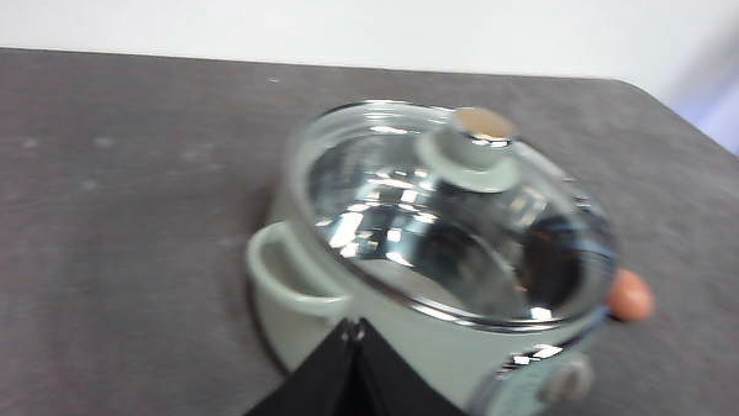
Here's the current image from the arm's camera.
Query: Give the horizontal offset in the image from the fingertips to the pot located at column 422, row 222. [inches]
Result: right: 2.4 inches
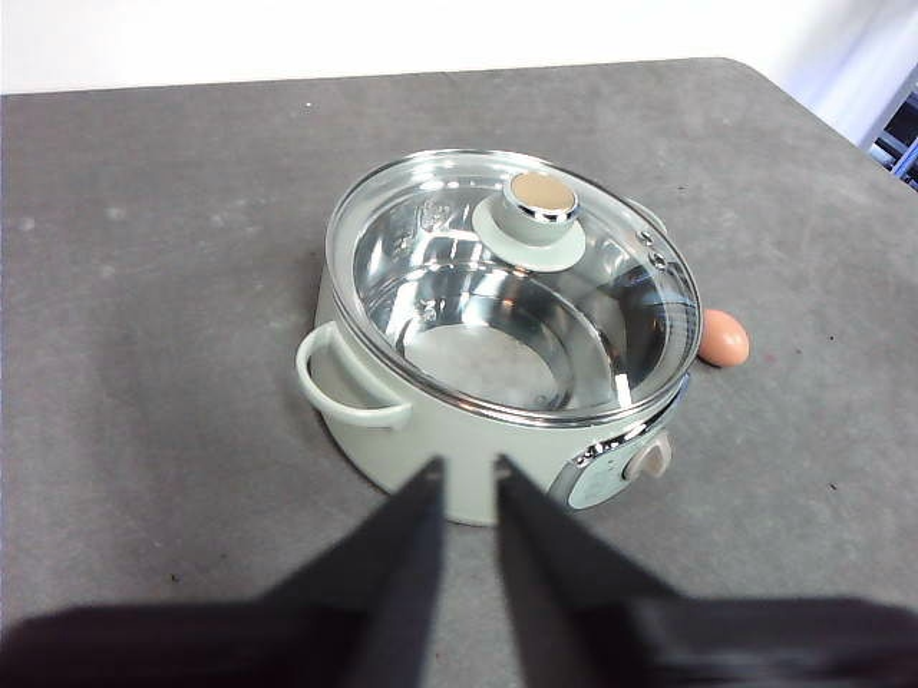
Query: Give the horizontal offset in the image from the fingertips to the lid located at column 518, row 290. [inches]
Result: right: 1.5 inches
